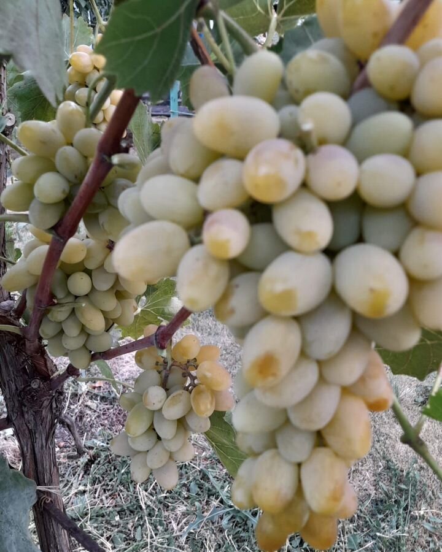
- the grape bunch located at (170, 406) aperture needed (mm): 113
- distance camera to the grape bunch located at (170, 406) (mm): 886
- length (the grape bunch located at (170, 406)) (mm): 192
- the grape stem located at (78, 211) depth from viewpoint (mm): 701
